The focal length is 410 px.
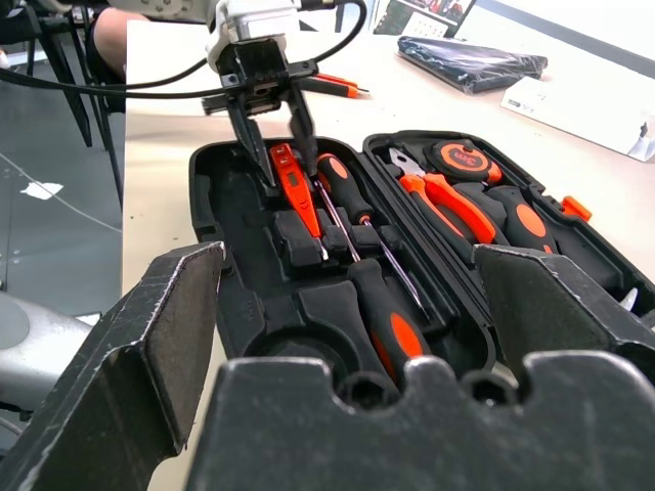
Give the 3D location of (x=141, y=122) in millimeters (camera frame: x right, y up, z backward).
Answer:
(-180, 123, -400)

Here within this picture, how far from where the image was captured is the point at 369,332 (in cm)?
22.6

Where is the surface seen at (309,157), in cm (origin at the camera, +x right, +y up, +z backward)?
(-1.0, 7.0, -32.2)

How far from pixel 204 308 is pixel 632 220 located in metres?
0.450

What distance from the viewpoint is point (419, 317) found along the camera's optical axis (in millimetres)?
242

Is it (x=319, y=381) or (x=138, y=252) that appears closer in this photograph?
(x=319, y=381)

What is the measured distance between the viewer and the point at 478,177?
0.357 m

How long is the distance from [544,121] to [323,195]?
15.73 inches

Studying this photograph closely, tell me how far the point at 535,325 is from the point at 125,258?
257 mm

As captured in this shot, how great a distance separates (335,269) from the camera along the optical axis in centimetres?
26.8

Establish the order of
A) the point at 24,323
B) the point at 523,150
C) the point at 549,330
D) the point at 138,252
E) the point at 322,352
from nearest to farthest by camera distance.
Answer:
the point at 549,330 < the point at 322,352 < the point at 138,252 < the point at 24,323 < the point at 523,150

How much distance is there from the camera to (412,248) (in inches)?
10.91

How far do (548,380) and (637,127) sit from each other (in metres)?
0.687

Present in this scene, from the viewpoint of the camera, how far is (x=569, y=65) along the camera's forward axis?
790mm

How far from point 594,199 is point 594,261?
15.4 centimetres

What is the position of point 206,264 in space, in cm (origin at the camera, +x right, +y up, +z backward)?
(-2.6, -0.4, -9.0)

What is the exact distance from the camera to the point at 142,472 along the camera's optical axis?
0.203 feet

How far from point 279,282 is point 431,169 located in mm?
189

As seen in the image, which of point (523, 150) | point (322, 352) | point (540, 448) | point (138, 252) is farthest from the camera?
point (523, 150)

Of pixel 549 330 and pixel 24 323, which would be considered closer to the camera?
pixel 549 330

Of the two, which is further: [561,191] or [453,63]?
[453,63]

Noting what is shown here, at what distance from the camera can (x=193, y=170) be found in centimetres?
30.0

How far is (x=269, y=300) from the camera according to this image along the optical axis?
0.239 metres
